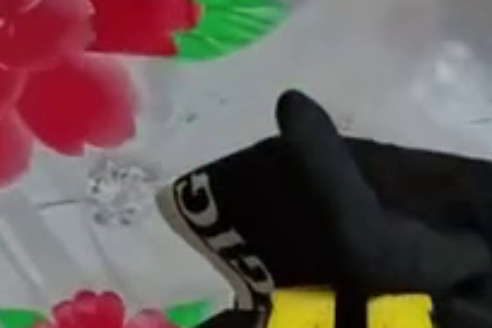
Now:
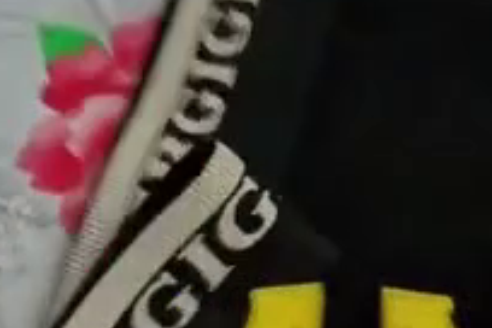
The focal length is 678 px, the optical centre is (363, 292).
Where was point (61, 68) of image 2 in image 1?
out of view
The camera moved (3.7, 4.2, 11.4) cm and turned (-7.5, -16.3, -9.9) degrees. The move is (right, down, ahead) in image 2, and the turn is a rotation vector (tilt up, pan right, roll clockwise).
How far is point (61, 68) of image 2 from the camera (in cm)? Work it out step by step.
In image 1: out of view, so can't triangulate
Depth ≈ 22.1 cm
